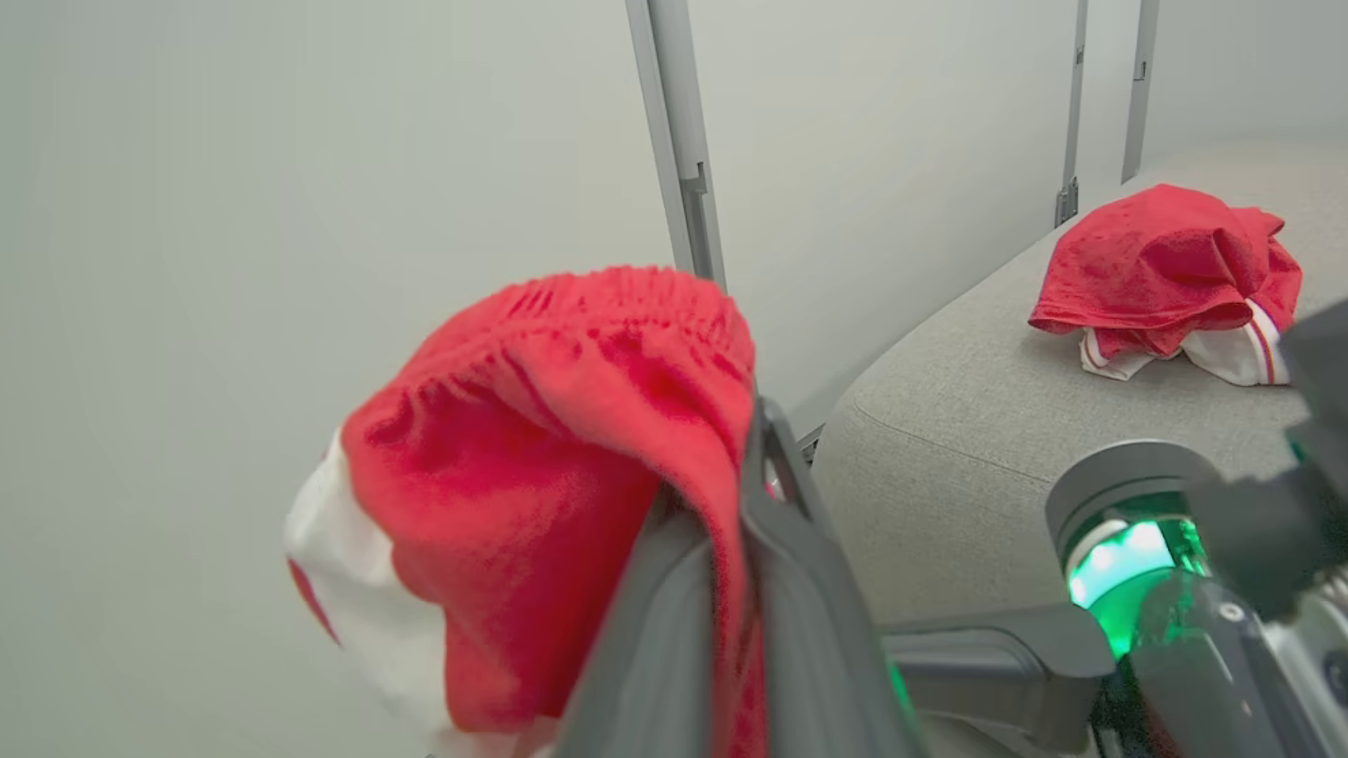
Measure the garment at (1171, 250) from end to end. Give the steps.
True size ≈ 11.7 cm
Opposite edges: (1158, 358), (1180, 187)
Size in the image = sqrt((1180 - 1158)^2 + (358 - 187)^2) = 172 px
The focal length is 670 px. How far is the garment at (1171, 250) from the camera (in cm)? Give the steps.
Distance = focal length * true size / size in the image = 670 * 11.7 / 172 = 45.6 cm
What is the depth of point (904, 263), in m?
1.052
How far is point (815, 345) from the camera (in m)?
0.931
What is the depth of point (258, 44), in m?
0.406
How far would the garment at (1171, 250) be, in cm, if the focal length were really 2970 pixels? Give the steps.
Distance = focal length * true size / size in the image = 2970 * 11.7 / 172 = 202.0 cm
